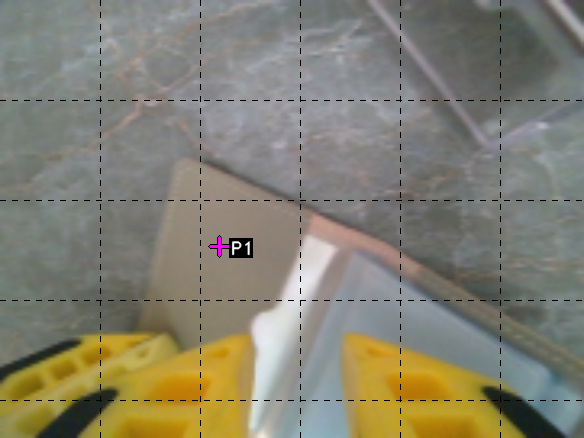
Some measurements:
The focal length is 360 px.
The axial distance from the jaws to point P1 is 2.4 inches.
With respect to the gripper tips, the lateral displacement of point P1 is 1.3 inches left.
